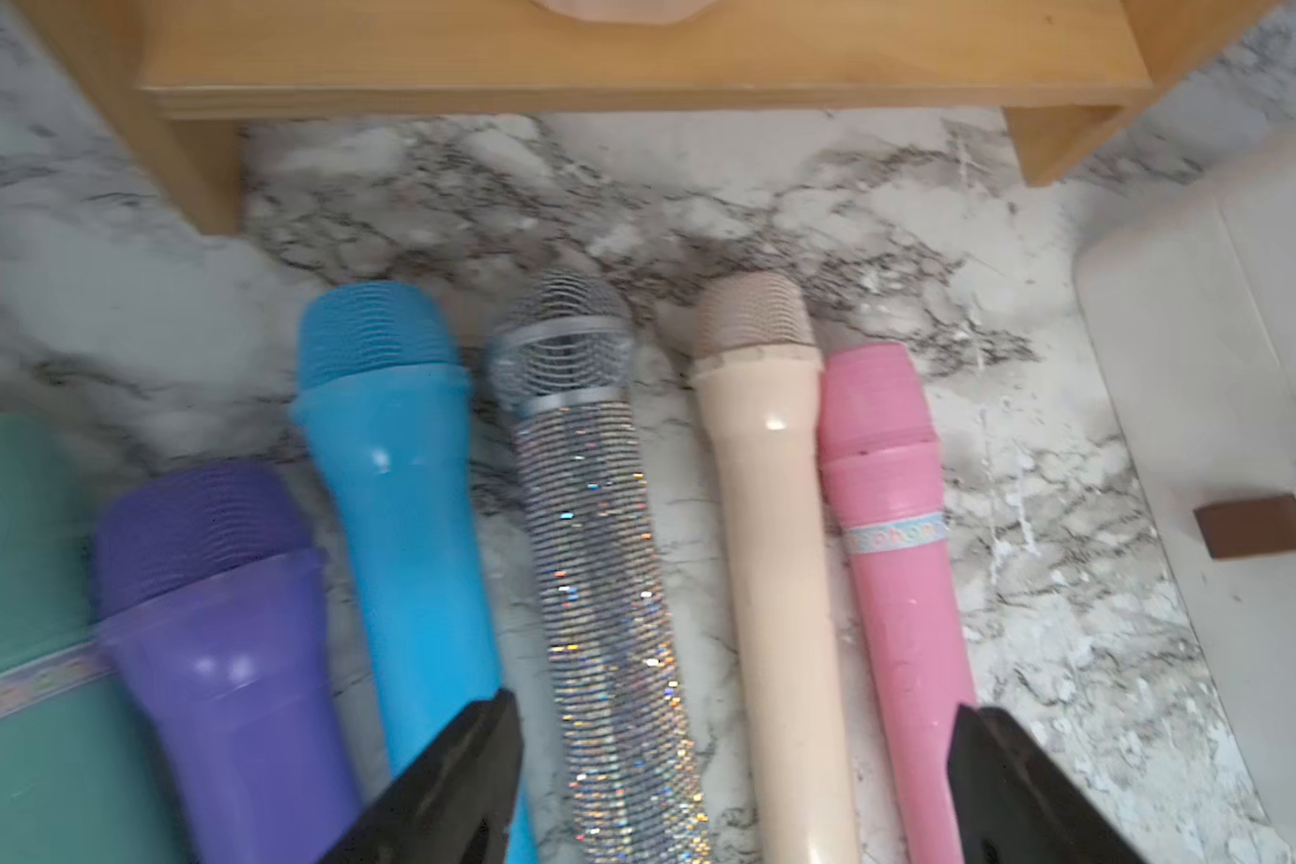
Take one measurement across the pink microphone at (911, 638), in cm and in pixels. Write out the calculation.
Real span ≈ 3.5 cm
Edges: (864, 646), (962, 631)
Apparent span = sqrt((962 - 864)^2 + (646 - 631)^2) = 99 px
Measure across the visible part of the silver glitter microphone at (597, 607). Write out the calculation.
Real span ≈ 3.7 cm
Edges: (542, 616), (665, 597)
Apparent span = sqrt((665 - 542)^2 + (616 - 597)^2) = 124 px
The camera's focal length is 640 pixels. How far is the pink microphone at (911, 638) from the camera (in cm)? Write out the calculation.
Depth = focal length * real span / apparent span = 640 * 3.5 / 99 = 22.6 cm
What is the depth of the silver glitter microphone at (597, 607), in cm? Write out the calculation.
Depth = focal length * real span / apparent span = 640 * 3.7 / 124 = 19.1 cm
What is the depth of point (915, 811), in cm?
22.3
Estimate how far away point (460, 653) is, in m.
0.187
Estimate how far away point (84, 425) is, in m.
0.197
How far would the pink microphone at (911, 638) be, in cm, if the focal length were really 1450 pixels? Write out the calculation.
Depth = focal length * real span / apparent span = 1450 * 3.5 / 99 = 51.3 cm
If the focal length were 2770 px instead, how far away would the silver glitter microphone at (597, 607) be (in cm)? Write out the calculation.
Depth = focal length * real span / apparent span = 2770 * 3.7 / 124 = 82.7 cm
